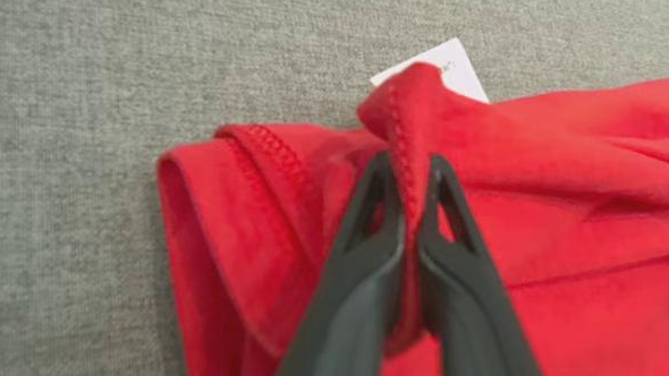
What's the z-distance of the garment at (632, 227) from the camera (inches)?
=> ~6.8 inches
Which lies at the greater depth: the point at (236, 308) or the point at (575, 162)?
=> the point at (575, 162)
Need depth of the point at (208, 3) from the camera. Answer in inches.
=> ~5.3 inches
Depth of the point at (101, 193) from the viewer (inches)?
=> ~4.5 inches
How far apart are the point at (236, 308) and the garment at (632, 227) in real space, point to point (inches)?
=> ~5.1 inches
